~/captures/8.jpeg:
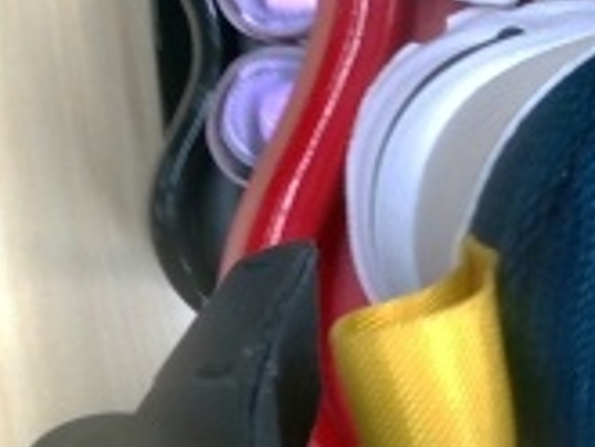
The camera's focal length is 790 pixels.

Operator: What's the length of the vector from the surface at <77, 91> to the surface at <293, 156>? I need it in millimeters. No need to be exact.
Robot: 315mm
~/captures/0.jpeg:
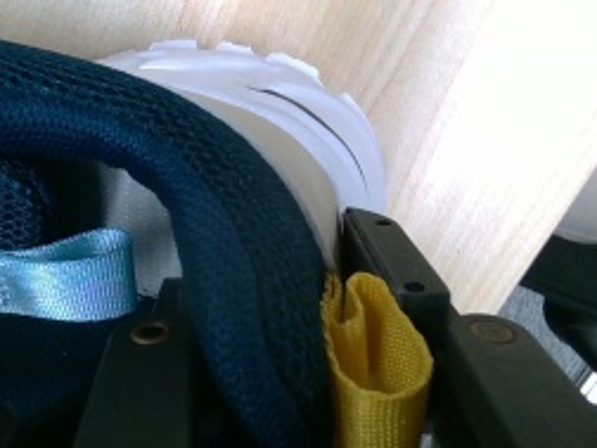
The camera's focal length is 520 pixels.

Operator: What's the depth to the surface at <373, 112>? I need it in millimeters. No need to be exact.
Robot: 167mm
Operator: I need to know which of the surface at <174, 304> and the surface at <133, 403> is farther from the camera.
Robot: the surface at <174, 304>
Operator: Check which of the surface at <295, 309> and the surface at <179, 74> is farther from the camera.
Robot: the surface at <179, 74>
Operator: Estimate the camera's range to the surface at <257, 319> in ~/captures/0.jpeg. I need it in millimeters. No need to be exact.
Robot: 70mm
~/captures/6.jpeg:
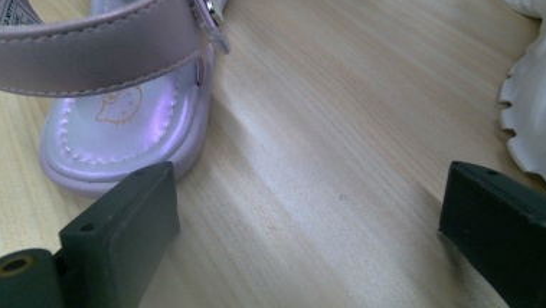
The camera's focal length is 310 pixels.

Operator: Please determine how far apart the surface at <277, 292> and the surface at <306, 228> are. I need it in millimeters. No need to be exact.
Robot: 21mm
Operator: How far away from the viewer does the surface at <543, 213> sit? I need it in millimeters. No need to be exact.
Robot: 59mm
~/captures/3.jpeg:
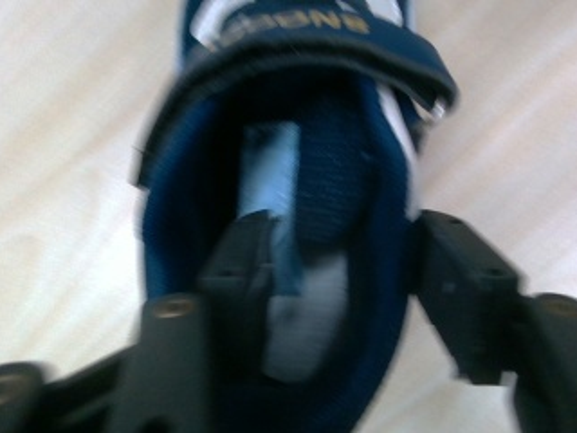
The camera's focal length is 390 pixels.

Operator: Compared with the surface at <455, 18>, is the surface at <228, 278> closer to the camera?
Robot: yes
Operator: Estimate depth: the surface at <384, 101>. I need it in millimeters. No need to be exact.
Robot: 91mm
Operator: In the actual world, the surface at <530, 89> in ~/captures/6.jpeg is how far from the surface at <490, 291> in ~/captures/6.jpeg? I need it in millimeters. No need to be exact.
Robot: 71mm
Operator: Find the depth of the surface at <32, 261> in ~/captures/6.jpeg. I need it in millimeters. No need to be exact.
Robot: 54mm
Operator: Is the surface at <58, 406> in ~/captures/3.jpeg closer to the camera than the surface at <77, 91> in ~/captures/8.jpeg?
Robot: yes
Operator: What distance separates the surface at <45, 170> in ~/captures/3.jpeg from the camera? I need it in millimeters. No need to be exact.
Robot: 186mm
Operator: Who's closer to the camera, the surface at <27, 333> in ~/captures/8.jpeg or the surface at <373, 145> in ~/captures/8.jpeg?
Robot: the surface at <373, 145> in ~/captures/8.jpeg
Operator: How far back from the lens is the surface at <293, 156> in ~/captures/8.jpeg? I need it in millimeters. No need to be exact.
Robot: 169mm
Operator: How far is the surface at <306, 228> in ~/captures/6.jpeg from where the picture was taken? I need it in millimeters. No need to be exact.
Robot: 100mm
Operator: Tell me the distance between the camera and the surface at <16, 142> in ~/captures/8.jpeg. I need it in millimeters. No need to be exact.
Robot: 454mm
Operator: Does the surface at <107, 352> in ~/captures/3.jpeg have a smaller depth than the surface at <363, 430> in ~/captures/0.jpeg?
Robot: no
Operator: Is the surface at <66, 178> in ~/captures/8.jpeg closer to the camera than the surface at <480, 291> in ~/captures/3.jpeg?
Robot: no
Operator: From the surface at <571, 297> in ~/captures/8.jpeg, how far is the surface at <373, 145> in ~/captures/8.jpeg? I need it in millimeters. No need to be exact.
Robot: 76mm
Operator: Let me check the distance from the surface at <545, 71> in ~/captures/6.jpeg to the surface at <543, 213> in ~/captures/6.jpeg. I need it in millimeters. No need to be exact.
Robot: 71mm
